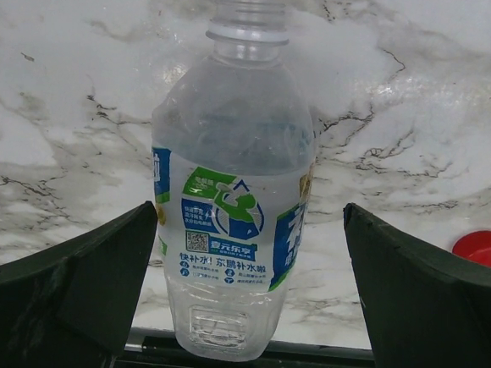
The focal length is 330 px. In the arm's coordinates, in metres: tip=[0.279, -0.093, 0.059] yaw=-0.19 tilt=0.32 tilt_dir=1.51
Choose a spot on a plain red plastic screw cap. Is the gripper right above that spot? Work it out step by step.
Plain red plastic screw cap: at (484, 247)
Where the gripper would land: (249, 210)
Gap right in the picture ≈ 0.141 m
Gap up in the picture ≈ -0.054 m
Picture right, in the arm's axes = (cos(yaw), sin(yaw)) = (cos(-0.19), sin(-0.19)) = (0.982, -0.189)
Picture up, in the arm's axes = (-sin(yaw), cos(yaw)) = (0.189, 0.982)
Move = gap right × picture right + gap up × picture up = 0.141 × (0.982, -0.189) + (-0.054) × (0.189, 0.982) = (0.128, -0.080) m
Goal = tip + move = (0.279, -0.093) + (0.128, -0.080) = (0.407, -0.173) m
Distance to move = √(0.128² + (-0.080)²) = 0.151 m
Lined up (within 0.02 m)? 0.151 ≥ 0.02, so no
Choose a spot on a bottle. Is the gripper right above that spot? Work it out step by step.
Bottle: at (234, 135)
Where the gripper would land: (249, 210)
Gap right in the picture ≈ -0.005 m
Gap up in the picture ≈ 0.038 m
Picture right, in the arm's axes = (cos(yaw), sin(yaw)) = (cos(-0.19), sin(-0.19)) = (0.982, -0.189)
Picture up, in the arm's axes = (-sin(yaw), cos(yaw)) = (0.189, 0.982)
Move = gap right × picture right + gap up × picture up = -0.005 × (0.982, -0.189) + 0.038 × (0.189, 0.982) = (0.002, 0.038) m
Goal = tip + move = (0.279, -0.093) + (0.002, 0.038) = (0.281, -0.055) m
Distance to move = √(0.002² + 0.038²) = 0.038 m
Lined up (within 0.02 m)? 0.038 ≥ 0.02, so no
